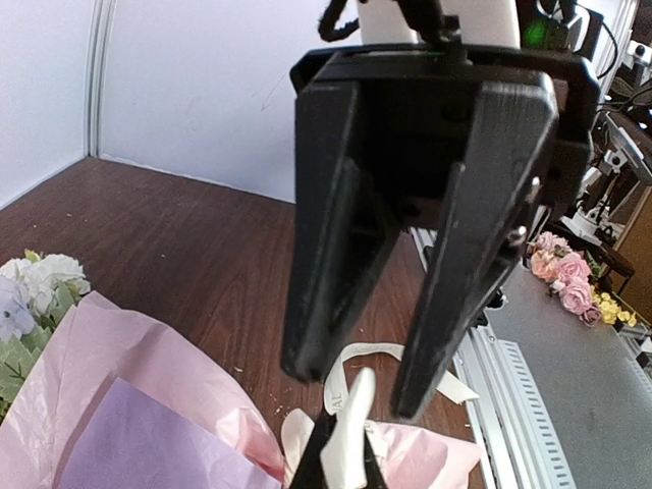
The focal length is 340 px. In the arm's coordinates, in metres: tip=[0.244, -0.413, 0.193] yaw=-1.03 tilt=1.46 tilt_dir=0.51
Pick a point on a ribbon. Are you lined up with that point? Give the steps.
Ribbon: pixel (335, 391)
Going straight down, the gripper lands at: (338, 432)
Error right in the picture ~ 0.042 m
Error up in the picture ~ 0.149 m
Picture right, in the arm's axes = (cos(yaw), sin(yaw)) = (cos(-1.03), sin(-1.03)) = (0.515, -0.857)
Picture up, in the arm's axes = (-sin(yaw), cos(yaw)) = (0.857, 0.515)
Move = error right * picture right + error up * picture up = 0.042 * (0.515, -0.857) + 0.149 * (0.857, 0.515) = (0.149, 0.041) m
Target = tip + move = (0.244, -0.413) + (0.149, 0.041) = (0.393, -0.372) m
Length of the move = sqrt(0.149**2 + 0.041**2) = 0.155 m
Lined up (within 0.02 m)? 0.155 >= 0.02, so no
